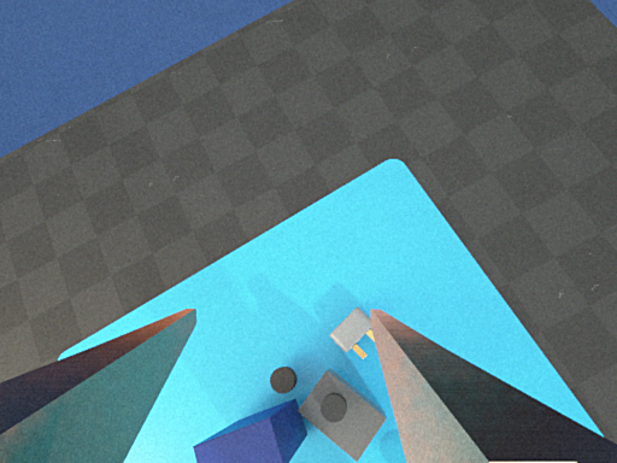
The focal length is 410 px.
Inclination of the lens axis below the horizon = 73 deg
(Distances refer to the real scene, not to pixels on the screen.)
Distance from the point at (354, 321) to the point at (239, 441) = 17.4 centimetres
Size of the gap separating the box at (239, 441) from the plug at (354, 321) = 7.3 centimetres
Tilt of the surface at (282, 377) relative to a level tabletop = 0 deg
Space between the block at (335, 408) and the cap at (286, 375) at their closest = 1.9 centimetres
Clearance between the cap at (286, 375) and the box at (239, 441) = 0.9 centimetres
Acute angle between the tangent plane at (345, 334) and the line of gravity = 90 deg
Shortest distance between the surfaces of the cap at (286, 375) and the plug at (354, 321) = 5.5 centimetres
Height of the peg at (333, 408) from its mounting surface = 1.7 centimetres
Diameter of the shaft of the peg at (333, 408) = 2.4 centimetres
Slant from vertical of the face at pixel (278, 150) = 90 deg
